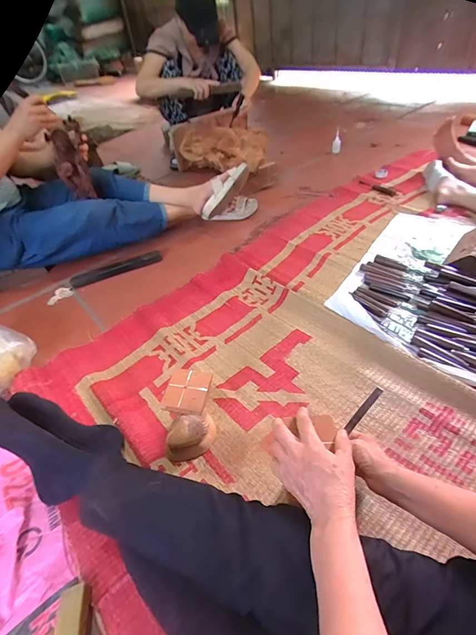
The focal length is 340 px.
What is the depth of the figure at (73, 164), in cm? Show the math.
Opposite edges: (64, 122), (85, 199)
Actual size ≈ 24.6 cm
Size in the image = √((85 − 64)² + (199 − 122)²) = 80 px
Distance from the camera = focal length × actual size / size in the image = 340 × 24.6 / 80 = 104.5 cm
